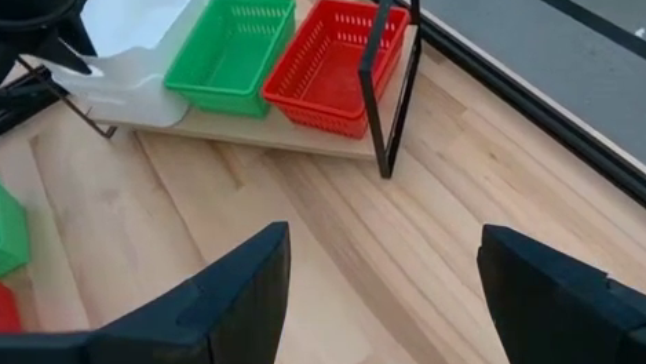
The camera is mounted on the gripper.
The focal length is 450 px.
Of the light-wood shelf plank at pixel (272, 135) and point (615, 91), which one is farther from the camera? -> point (615, 91)
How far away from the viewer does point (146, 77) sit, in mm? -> 503
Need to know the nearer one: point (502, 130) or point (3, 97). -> point (502, 130)
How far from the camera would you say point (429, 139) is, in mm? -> 516
